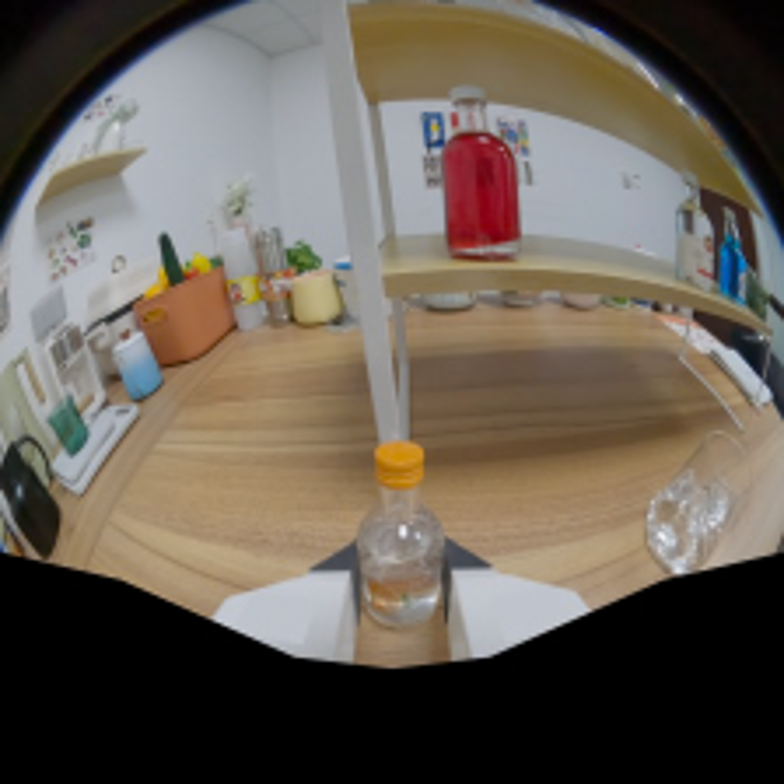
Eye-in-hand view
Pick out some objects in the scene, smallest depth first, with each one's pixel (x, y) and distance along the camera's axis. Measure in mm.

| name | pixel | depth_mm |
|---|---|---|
| red liquid glass bottle | [477, 166] | 103 |
| wooden shelf | [411, 267] | 124 |
| orange basket | [180, 323] | 445 |
| yellow pot | [313, 295] | 511 |

